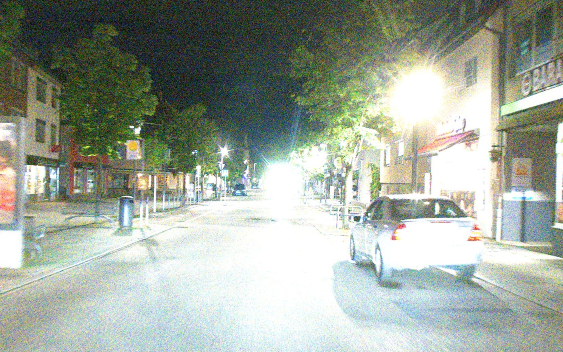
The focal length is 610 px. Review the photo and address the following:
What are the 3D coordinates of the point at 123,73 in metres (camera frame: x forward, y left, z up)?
(23.80, 6.18, 3.82)

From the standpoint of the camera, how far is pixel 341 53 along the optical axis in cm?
2152

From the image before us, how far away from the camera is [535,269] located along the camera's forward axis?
37.7ft

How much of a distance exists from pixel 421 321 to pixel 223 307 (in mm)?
2430

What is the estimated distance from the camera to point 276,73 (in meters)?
21.8

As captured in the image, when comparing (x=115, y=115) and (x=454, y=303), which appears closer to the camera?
(x=454, y=303)

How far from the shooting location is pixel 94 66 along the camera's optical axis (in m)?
21.3

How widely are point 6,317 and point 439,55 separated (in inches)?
886

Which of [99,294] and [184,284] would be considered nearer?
[99,294]

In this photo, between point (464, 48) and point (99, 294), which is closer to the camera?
point (99, 294)

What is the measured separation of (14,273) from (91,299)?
109 inches

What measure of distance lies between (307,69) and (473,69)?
612cm

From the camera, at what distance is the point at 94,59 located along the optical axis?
23.5 metres

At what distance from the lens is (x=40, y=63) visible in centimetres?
4608

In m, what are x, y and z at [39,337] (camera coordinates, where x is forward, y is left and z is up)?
(6.02, 2.43, -1.54)

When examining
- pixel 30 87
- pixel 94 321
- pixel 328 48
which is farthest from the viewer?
pixel 30 87

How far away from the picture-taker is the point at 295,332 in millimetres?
6429

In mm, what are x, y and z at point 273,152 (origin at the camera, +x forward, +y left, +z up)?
(73937, 1041, 2691)

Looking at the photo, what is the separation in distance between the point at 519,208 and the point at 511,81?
3.72 m

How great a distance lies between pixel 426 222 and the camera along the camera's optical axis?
9928 millimetres

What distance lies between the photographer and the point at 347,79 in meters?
26.3

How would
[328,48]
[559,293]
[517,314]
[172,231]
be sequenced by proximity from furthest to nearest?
[328,48]
[172,231]
[559,293]
[517,314]

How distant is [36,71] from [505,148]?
3308 cm
